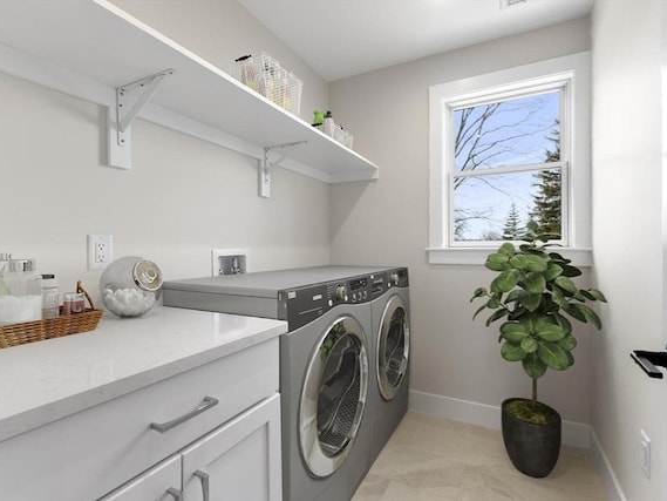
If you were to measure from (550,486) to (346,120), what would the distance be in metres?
2.54

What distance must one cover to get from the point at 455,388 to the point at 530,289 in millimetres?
1012

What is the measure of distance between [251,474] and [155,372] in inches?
18.5

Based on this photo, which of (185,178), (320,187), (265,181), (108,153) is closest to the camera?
(108,153)

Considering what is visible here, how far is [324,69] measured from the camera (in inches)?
99.2

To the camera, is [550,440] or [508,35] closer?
[550,440]

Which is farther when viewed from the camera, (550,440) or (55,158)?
(550,440)

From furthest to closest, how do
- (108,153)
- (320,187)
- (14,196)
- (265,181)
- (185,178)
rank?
(320,187)
(265,181)
(185,178)
(108,153)
(14,196)

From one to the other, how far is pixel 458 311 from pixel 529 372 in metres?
0.69

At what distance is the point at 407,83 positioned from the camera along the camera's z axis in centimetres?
243

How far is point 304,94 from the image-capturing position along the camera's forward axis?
2.39 meters

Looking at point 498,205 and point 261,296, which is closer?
point 261,296

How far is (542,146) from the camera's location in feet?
7.13

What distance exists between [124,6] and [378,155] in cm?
169

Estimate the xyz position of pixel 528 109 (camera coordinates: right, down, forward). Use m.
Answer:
(1.26, -0.91, 2.22)

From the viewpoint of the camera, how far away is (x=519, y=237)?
219 centimetres

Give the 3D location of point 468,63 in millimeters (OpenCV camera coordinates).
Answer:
(885, -1226, 2258)

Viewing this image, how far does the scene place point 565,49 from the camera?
201 centimetres

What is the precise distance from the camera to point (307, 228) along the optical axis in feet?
8.03

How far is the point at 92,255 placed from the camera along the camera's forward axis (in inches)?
45.6

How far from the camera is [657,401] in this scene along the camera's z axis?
106 centimetres

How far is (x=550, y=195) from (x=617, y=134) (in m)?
0.71

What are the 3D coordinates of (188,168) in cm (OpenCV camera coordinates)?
(-65, -37, 153)
